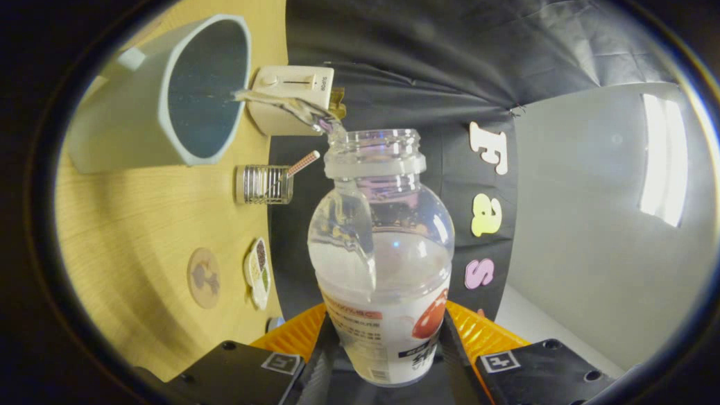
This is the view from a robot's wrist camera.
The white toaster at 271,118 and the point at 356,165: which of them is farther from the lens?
The white toaster at 271,118.
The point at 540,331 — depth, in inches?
39.7 inches.
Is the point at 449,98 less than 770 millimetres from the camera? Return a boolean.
False
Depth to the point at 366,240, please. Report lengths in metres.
0.080 metres.
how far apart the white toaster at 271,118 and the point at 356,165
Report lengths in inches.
15.3 inches.
